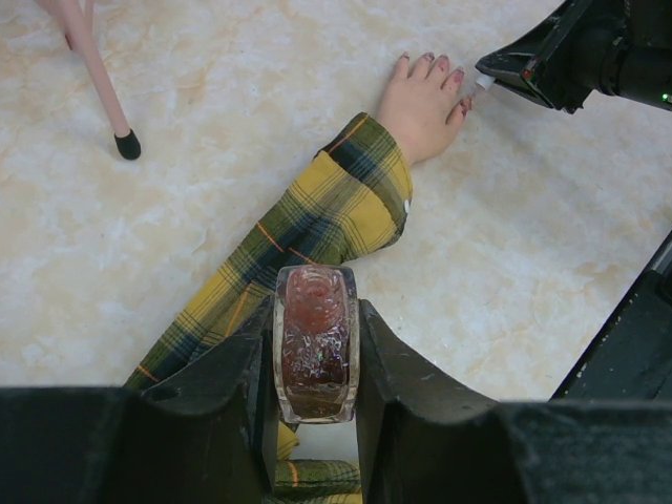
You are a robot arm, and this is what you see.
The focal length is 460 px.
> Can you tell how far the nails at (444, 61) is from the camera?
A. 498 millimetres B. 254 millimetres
A.
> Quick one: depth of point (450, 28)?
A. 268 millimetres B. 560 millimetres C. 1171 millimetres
B.
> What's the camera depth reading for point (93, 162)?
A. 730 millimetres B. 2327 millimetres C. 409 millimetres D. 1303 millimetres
C.
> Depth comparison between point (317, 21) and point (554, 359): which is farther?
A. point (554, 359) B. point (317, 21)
B.
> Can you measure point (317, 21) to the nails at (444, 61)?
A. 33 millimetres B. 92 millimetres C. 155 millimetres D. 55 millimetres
C.
